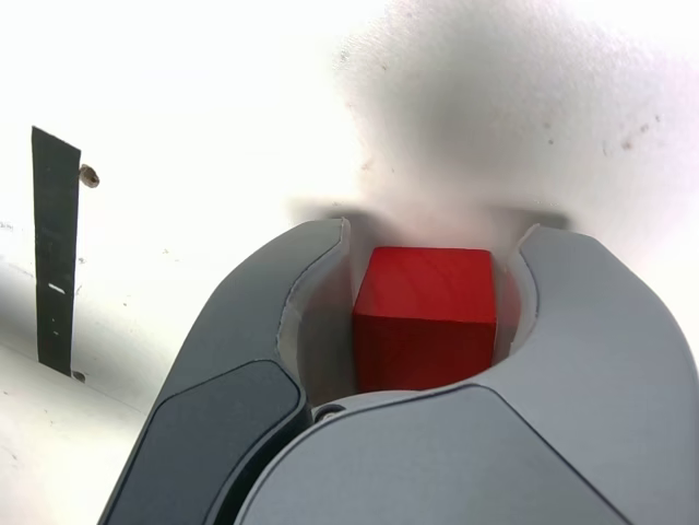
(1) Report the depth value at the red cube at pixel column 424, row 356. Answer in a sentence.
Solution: The red cube at pixel column 424, row 356 sits about 0.125 meters away.
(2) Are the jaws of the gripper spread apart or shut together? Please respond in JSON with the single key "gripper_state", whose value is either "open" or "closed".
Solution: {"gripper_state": "open"}
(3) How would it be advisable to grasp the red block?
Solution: Gently, by two opposite flat sides
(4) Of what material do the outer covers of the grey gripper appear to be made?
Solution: Apparently hard plastic
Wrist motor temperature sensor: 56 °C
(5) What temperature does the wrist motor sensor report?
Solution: The wrist motor sensor reports a temperature of 56 °C.
